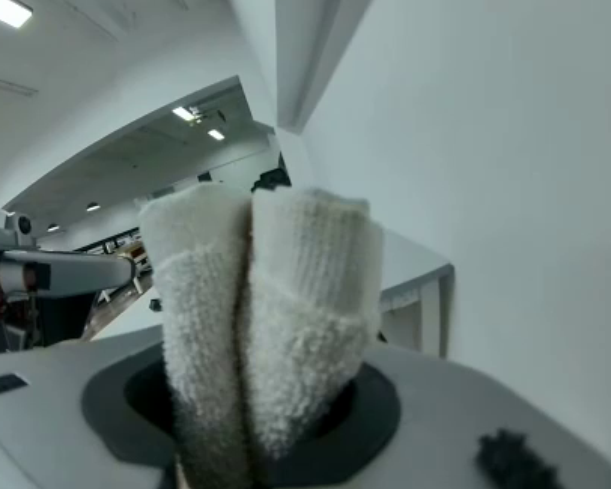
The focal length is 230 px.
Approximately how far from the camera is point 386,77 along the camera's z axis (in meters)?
0.432

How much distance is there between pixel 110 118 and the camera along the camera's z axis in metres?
1.616

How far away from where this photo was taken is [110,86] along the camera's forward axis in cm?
150.5

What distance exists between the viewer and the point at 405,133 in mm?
476

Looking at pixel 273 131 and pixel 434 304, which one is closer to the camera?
pixel 434 304

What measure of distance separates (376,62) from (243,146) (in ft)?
20.378

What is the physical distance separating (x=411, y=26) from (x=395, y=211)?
1.657 feet

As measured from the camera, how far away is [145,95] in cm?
162.5

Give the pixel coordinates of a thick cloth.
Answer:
[267,318]

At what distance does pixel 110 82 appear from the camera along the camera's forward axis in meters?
1.488

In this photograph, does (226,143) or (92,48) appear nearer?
(92,48)

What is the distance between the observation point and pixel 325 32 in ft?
1.796

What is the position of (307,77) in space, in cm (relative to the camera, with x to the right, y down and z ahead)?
(4.9, -79.8, 92.9)

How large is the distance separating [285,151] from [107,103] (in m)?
2.124

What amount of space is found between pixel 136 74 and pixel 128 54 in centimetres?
30.8

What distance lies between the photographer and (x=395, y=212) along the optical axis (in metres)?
0.713

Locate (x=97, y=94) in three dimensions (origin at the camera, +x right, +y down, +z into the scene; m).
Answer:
(-2.302, -1.683, 1.494)

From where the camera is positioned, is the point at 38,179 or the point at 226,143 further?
the point at 226,143
